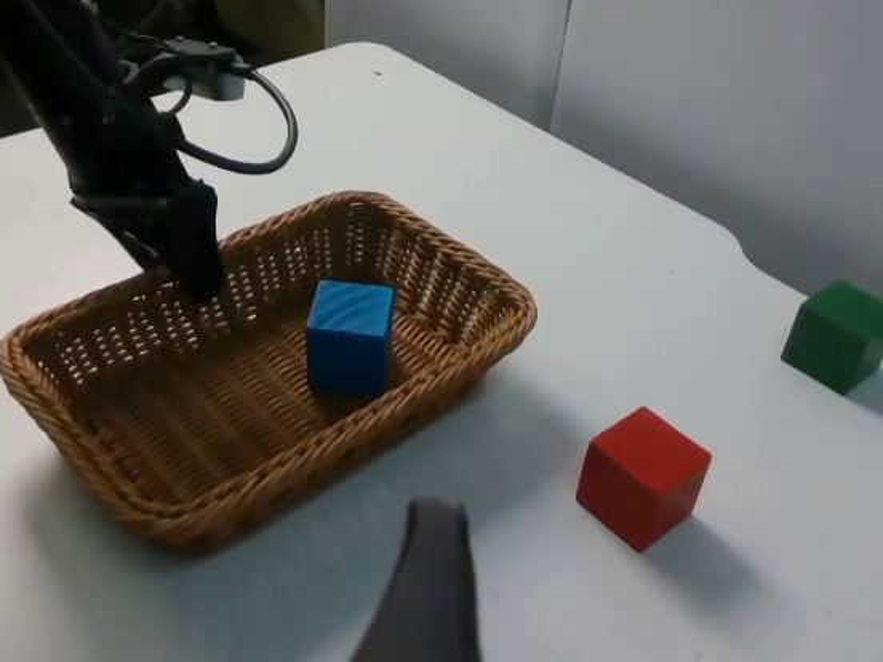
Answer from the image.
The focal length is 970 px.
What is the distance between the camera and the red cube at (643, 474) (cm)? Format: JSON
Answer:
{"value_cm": 53.5}
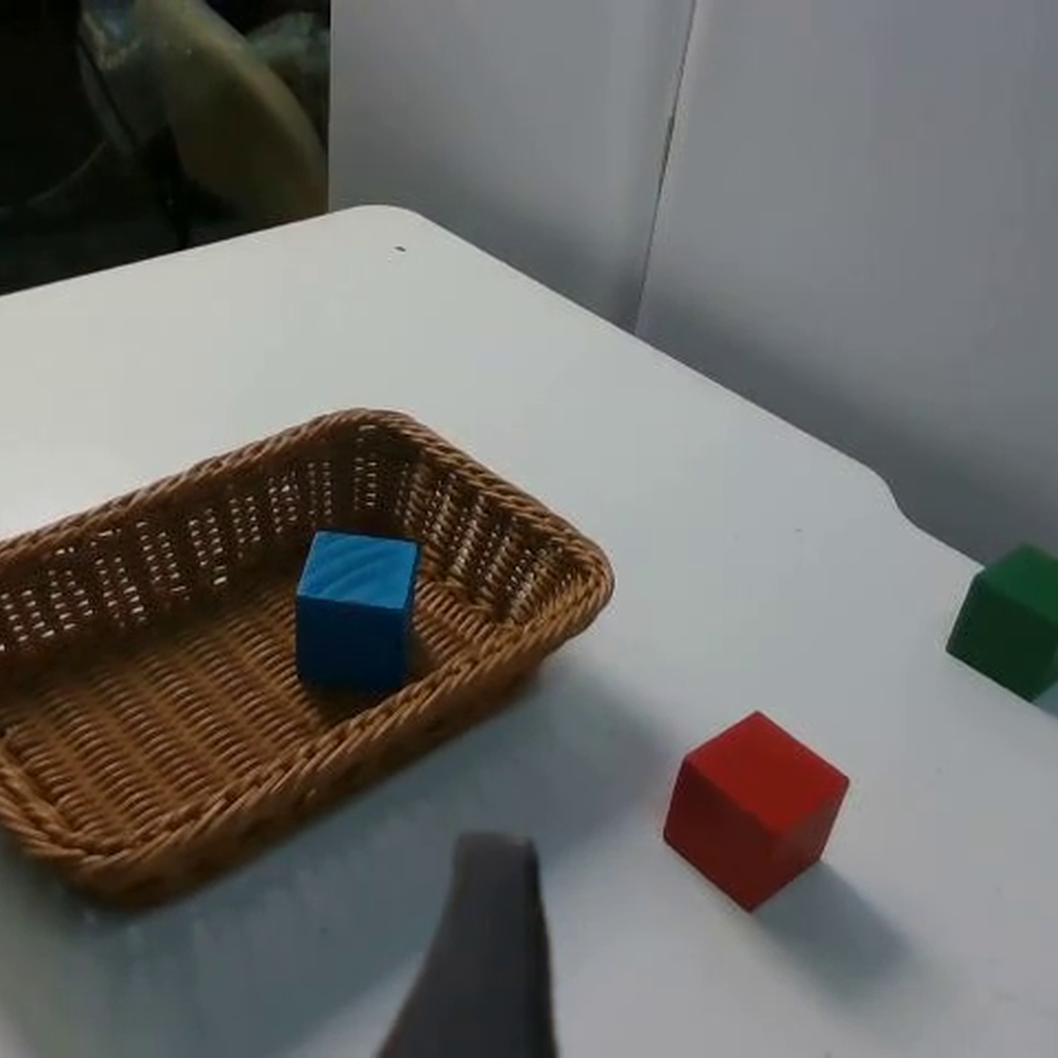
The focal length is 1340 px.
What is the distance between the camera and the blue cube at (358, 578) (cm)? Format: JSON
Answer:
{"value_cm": 60.9}
